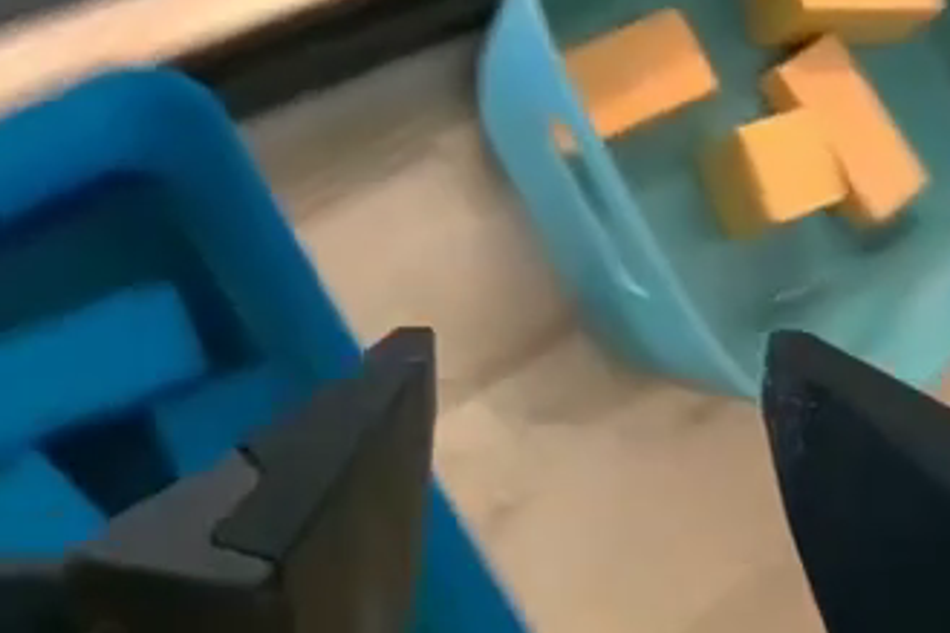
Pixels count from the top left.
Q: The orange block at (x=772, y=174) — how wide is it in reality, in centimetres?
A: Around 3.7cm, I'd say.
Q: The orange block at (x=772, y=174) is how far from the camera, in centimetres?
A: Its depth is about 27.8cm.
